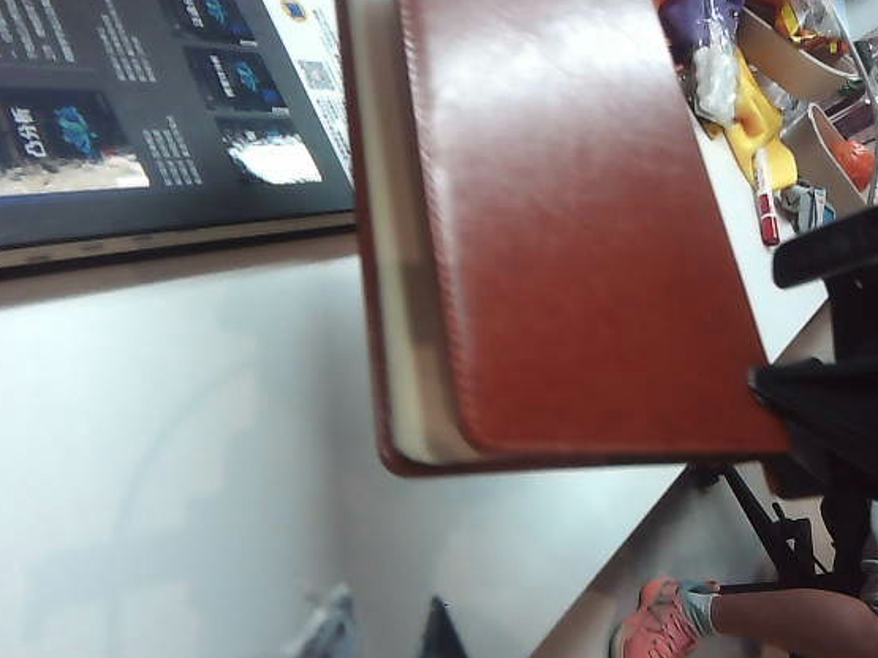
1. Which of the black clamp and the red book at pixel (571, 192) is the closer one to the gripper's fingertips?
The red book
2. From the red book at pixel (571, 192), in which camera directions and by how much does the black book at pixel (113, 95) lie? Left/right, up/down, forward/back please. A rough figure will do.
Left by 173 mm, up by 46 mm, forward by 44 mm
